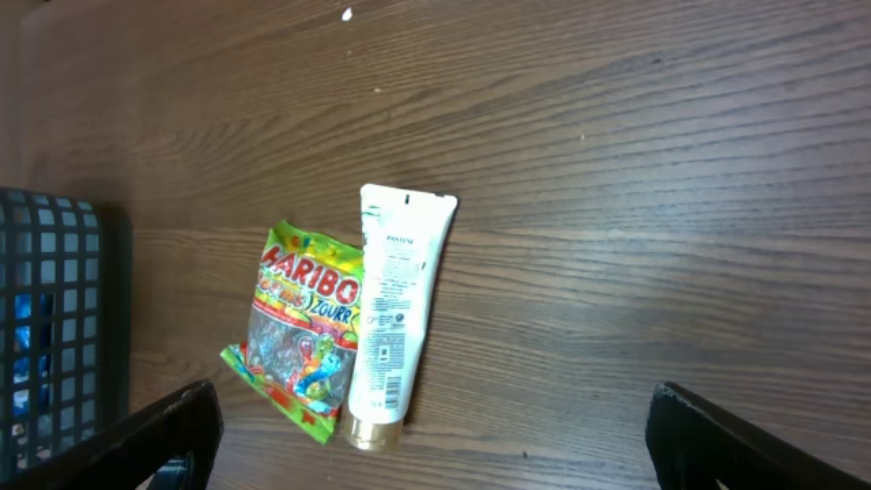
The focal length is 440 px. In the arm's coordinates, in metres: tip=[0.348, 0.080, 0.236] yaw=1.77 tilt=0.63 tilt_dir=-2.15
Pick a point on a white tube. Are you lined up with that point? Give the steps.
White tube: at (406, 215)
Going straight down, the gripper lands at: (593, 291)
Offset right in the image ≈ -0.140 m
Offset up in the image ≈ 0.056 m
Image right, in the arm's axes = (cos(yaw), sin(yaw)) = (cos(1.77), sin(1.77)) = (-0.198, 0.980)
Image up, in the arm's axes = (-sin(yaw), cos(yaw)) = (-0.980, -0.198)
Move = offset right · image right + offset up · image up = -0.140 · (-0.198, 0.980) + 0.056 · (-0.980, -0.198) = (-0.027, -0.148) m
Goal = tip + move = (0.348, 0.080) + (-0.027, -0.148) = (0.321, -0.068) m
Distance to move = √((-0.027)² + (-0.148)²) = 0.150 m
Lined up (within 0.02 m)? 0.150 ≥ 0.02, so no
